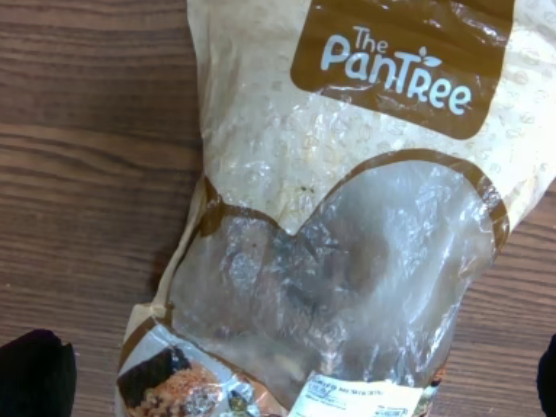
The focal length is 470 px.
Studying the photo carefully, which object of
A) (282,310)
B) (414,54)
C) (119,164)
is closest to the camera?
(414,54)

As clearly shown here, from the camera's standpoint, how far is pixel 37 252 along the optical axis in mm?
220

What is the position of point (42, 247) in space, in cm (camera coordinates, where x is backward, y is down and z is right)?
(-21.9, 1.8, -10.8)

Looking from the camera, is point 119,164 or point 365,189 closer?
point 365,189

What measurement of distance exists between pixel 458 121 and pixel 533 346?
12.6 cm

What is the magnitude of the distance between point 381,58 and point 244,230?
76 millimetres

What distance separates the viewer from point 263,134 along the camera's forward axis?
0.528ft

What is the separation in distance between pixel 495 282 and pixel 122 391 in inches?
6.68

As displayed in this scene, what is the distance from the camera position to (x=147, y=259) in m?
0.22

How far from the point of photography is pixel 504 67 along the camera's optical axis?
0.520 ft

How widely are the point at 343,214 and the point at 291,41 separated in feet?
0.21

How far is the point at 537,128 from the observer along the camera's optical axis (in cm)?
16.4

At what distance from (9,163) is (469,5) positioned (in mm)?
196

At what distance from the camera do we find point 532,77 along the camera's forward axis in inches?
6.27

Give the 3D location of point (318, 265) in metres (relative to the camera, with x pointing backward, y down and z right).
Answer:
(-0.175, 0.021, 0.015)

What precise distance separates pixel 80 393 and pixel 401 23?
9.05 inches

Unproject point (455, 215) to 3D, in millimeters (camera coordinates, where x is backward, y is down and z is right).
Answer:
(-173, 3, 66)

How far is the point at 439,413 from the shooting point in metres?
0.24

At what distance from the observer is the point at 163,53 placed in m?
0.19

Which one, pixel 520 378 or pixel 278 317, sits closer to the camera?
pixel 278 317

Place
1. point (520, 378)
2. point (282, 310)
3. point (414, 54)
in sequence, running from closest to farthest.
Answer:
1. point (414, 54)
2. point (282, 310)
3. point (520, 378)

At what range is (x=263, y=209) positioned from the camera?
0.17 m

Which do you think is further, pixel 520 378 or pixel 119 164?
pixel 520 378
